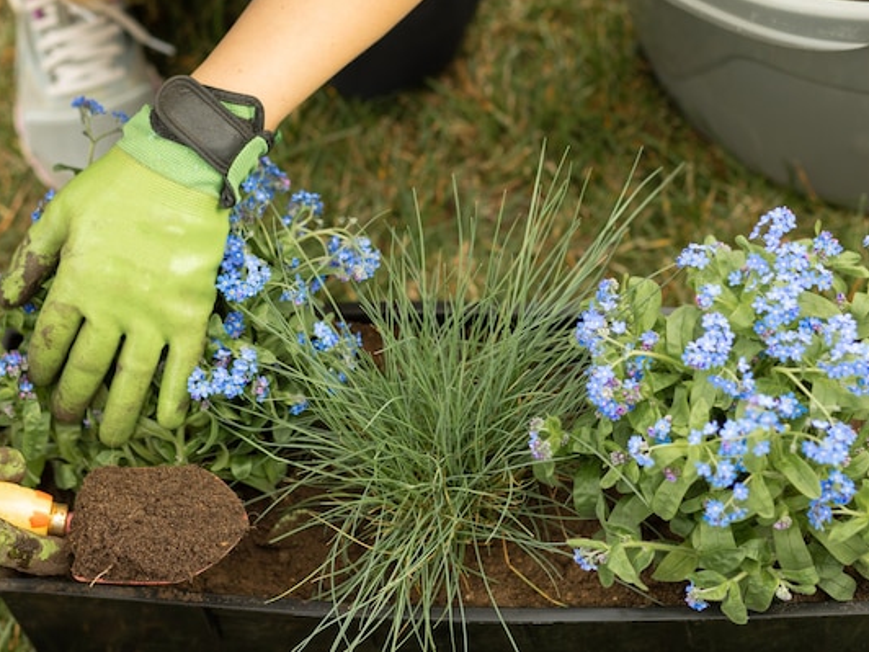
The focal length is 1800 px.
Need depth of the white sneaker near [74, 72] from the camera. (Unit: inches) Along the camera's viewing axis, the white sneaker near [74, 72] is 60.6 inches out.
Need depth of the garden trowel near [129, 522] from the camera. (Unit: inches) Along the camera's viewing axis, the garden trowel near [129, 522] is 43.3 inches out.
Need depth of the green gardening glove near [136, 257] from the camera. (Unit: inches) Along the camera's viewing axis, the green gardening glove near [136, 257] is 44.8 inches out.
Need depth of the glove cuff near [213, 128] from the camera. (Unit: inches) Along the camera's viewing axis, the glove cuff near [213, 128] is 45.5 inches out.
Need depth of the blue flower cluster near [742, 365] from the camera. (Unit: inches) Along the camera's viewing axis, the blue flower cluster near [742, 365] is 40.0 inches out.
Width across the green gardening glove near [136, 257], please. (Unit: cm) The breadth of the green gardening glove near [136, 257] is about 11.9 centimetres.
